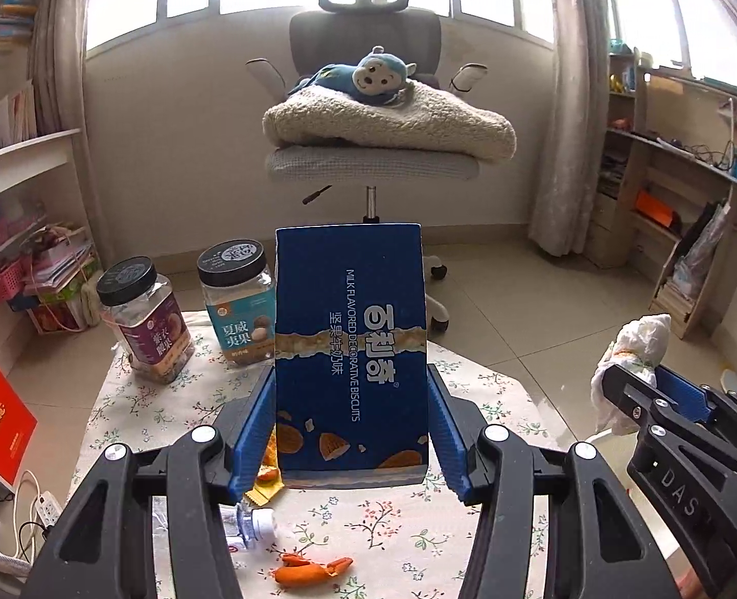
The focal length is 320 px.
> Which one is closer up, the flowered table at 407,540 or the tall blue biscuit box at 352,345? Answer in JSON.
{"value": "tall blue biscuit box"}
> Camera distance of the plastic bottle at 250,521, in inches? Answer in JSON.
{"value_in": 8.4}
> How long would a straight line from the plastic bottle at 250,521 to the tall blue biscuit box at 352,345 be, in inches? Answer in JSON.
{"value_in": 9.1}
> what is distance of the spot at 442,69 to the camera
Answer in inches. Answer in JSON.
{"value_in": 40.0}
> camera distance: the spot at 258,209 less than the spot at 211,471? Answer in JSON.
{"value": false}
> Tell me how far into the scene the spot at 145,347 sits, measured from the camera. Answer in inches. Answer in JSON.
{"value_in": 13.2}
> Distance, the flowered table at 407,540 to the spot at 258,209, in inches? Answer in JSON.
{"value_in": 47.7}
